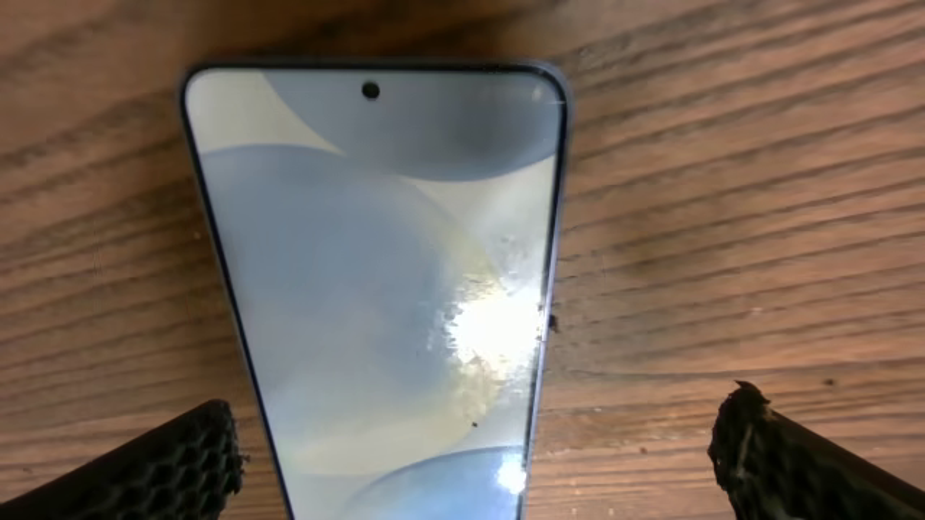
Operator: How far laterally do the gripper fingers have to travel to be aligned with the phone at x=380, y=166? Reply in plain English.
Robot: It's 0.015 m to the left.
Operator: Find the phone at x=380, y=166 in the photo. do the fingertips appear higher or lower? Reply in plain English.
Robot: In the photo, the fingertips appear lower than the phone at x=380, y=166.
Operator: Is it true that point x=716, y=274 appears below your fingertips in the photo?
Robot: No.
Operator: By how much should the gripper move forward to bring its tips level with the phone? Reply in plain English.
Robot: It's 0.020 m.
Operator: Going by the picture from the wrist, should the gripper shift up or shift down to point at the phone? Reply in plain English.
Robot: Move the hand up.
